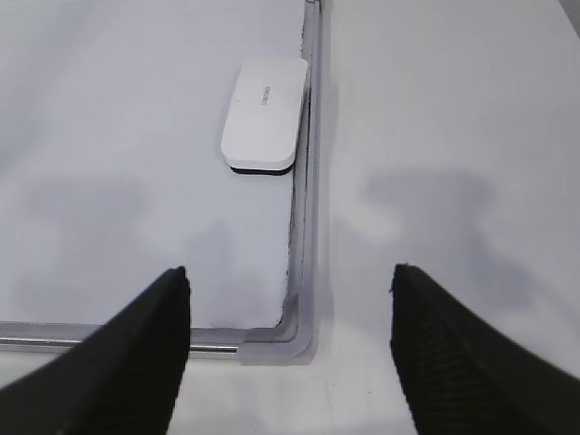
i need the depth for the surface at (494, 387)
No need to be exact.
Around 3 in.

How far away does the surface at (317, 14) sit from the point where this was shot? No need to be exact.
20 in or so.

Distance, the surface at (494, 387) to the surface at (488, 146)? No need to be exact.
15 in or so.

